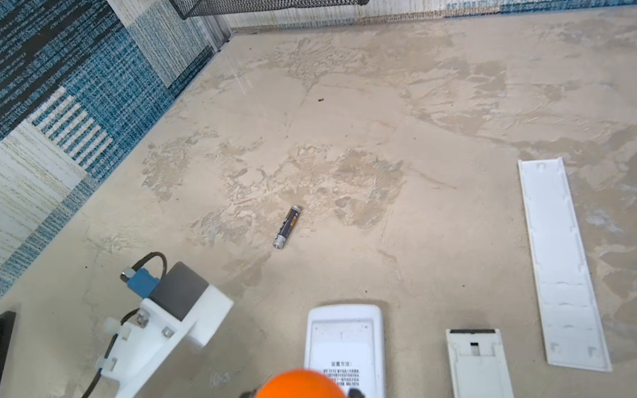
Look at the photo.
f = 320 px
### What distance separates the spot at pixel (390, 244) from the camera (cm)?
Looks like 27.3 cm.

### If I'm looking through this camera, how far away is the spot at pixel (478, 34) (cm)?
About 40.2 cm.

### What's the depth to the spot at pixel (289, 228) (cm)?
30.9 cm.

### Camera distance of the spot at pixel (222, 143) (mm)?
The camera is 438 mm from the spot at pixel (222, 143).

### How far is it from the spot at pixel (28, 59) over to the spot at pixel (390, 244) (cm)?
About 54.8 cm apart.

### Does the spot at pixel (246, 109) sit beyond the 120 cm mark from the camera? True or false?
False

